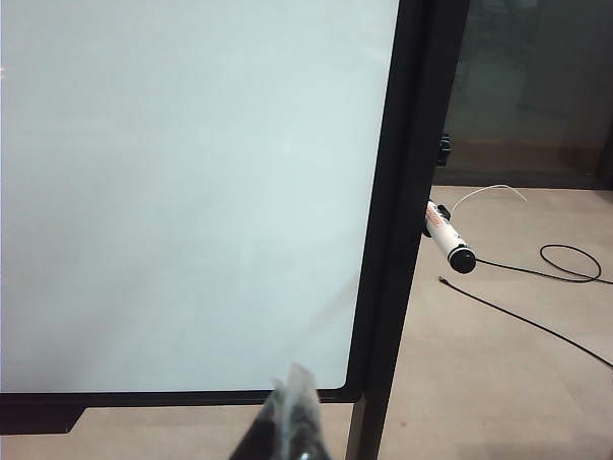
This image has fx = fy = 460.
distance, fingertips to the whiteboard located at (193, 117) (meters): 0.224
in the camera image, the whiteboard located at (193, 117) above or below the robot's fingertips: above
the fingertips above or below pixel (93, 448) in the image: above
